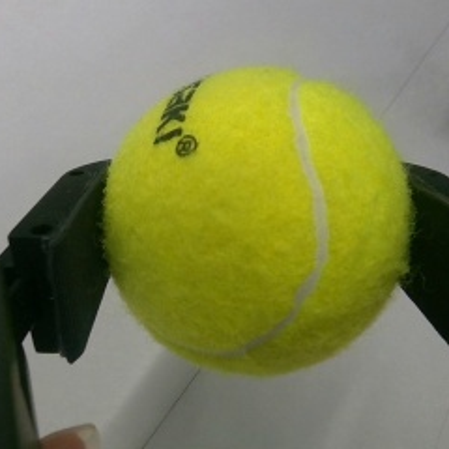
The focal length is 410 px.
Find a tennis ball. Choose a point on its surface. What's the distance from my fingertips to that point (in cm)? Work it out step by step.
Where the fingertips would meet: at (240, 207), depth: about 10.8 cm
Tennis ball: at (257, 199), depth: about 7.4 cm
Forward = object depth - fingertip depth = 7.4 - 10.8 = -3.4 cm
Right of the fingertips: about 0.2 cm
Down from the fingertips: about 0.0 cm
Distance = sqrt(forward^2 + right^2 + down^2) = sqrt((-3.4)^2 + 0.2^2 + 0.0^2) = 3.4 cm
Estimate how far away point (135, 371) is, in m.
0.16
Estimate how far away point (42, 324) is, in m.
0.08
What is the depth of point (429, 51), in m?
0.30
